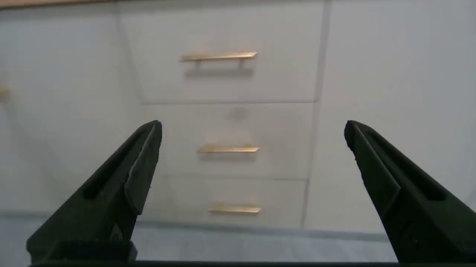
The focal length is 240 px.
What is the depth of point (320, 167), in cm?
63.3
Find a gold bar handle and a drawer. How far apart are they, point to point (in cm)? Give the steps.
Gold bar handle: pixel (247, 55), depth ≈ 48.5 cm
Drawer: pixel (175, 29), depth ≈ 48.0 cm
Difference across the image ≈ 15.0 cm
Depth difference = 48.5 - 48.0 = 0.5 cm
Total distance = √(difference across the image² + depth difference²) = √(15.0² + 0.5²) = 15.0 cm
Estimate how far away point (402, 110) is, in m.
0.513
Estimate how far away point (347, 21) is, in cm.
43.5
